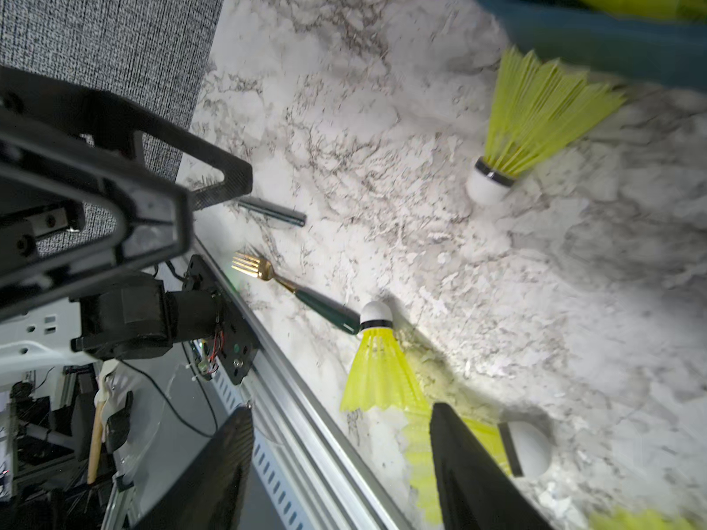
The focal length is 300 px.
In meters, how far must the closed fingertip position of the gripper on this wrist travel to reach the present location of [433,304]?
0.155

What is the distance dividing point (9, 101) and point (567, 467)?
0.309m

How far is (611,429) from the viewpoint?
0.173 m

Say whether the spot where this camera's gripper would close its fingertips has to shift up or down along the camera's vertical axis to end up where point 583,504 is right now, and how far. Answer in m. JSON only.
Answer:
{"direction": "down", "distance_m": 0.080}

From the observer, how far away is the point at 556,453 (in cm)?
18.8

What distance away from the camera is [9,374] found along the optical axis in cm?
25.6

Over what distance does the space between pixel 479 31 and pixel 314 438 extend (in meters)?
0.362

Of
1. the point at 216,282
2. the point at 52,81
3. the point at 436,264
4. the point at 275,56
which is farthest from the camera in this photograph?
the point at 216,282

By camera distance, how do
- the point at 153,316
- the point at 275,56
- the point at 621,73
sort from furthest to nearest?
the point at 275,56, the point at 153,316, the point at 621,73

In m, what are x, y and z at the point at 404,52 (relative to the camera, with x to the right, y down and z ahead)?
(0.044, -0.172, 0.256)

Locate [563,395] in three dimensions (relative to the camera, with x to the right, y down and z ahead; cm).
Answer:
(12.5, 7.3, 18.6)

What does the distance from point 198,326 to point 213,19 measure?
500mm

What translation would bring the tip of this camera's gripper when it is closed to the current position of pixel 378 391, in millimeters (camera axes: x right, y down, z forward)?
(21, 35, 117)

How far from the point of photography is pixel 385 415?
0.256 m

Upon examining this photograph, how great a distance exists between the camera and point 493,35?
215mm

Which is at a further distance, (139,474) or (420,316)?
(139,474)

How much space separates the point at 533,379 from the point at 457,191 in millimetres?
128

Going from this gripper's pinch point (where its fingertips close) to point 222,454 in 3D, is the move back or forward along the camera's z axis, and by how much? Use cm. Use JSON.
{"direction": "back", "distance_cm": 2.1}

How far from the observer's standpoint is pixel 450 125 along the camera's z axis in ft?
0.759

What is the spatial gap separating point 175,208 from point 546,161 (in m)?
0.214

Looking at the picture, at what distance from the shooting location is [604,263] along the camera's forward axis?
0.177 metres

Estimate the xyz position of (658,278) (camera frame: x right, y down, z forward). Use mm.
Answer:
(159, 7, 164)

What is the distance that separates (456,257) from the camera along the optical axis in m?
0.226

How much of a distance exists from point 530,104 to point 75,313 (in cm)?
41.2

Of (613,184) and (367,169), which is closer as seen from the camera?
(613,184)

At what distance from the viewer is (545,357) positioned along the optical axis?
0.630 feet

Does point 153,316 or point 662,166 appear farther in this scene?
point 153,316
